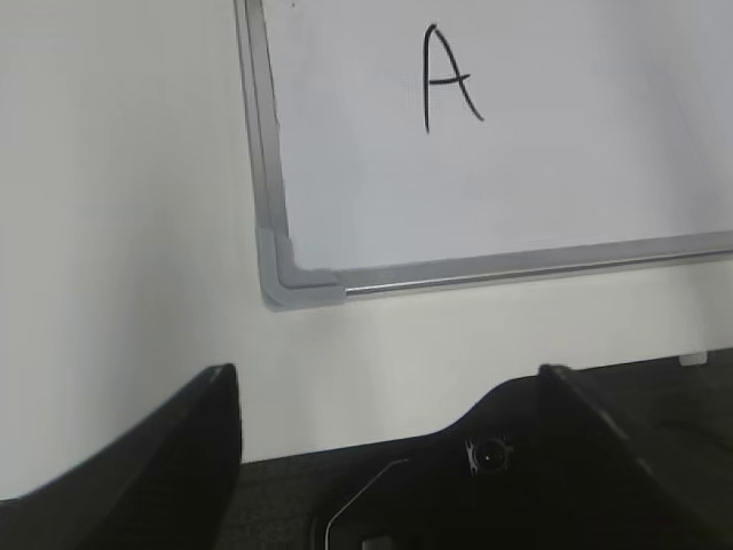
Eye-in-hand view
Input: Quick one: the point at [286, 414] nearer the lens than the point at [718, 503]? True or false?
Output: false
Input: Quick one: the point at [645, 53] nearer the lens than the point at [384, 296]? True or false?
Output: false
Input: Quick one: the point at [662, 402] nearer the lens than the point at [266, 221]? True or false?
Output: false
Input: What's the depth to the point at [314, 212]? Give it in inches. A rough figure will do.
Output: approximately 14 inches
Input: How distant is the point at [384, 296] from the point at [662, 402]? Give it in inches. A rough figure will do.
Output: approximately 9 inches
